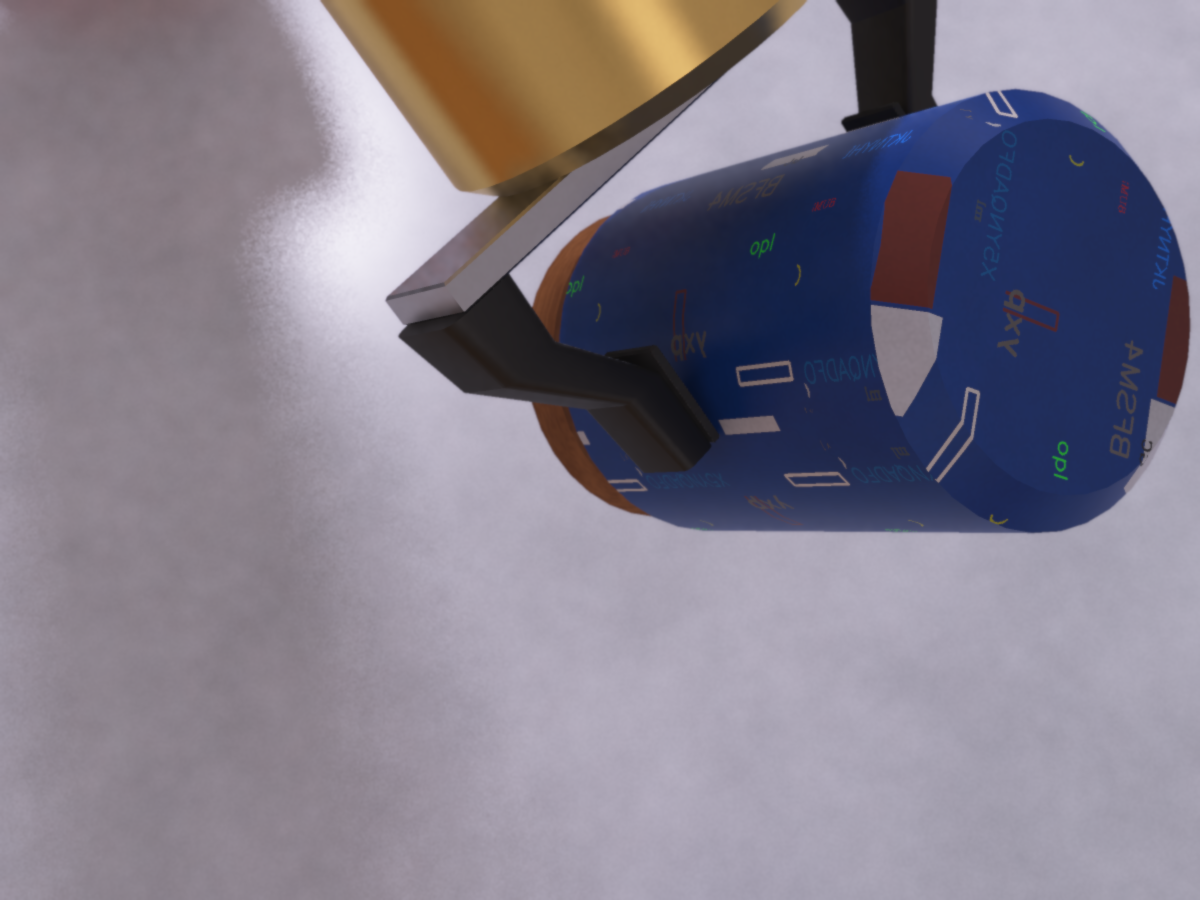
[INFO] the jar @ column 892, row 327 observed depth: 10.3 in
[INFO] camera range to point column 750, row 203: 11.7 in
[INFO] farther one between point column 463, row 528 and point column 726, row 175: Point column 463, row 528
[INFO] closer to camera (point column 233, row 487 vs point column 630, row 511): Point column 630, row 511
